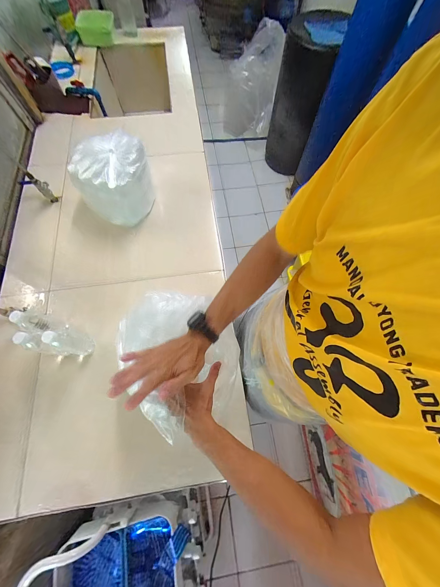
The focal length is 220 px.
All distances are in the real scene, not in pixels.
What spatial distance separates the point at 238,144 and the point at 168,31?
3.215 ft

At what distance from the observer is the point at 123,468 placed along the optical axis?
22.55 inches

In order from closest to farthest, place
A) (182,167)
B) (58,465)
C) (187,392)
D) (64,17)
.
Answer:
(187,392) < (58,465) < (182,167) < (64,17)

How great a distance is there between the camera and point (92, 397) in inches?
24.85

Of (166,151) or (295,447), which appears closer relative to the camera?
(295,447)

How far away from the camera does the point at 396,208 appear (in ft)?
0.60

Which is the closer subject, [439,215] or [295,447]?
[439,215]

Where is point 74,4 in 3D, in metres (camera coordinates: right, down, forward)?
(-1.065, -2.117, 1.617)

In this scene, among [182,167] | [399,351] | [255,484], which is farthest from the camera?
[182,167]

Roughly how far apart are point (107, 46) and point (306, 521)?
2.26m

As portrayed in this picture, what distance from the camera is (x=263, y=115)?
208.2 cm

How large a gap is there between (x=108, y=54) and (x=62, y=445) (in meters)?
2.12

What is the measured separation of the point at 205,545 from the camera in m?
1.08

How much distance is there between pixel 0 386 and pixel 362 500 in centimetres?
121.5

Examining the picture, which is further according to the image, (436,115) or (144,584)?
(144,584)

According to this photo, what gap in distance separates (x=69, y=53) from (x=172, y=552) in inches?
87.65

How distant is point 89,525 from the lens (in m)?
0.62

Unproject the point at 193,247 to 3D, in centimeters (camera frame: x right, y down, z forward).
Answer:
(-16.8, -28.6, 138.1)

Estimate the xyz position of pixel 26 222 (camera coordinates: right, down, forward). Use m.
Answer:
(-0.764, -0.280, 0.874)

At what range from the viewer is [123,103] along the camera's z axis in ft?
5.75

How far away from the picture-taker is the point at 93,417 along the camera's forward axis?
608 mm

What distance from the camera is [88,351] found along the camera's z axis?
2.230ft

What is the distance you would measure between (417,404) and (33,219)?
1209 millimetres
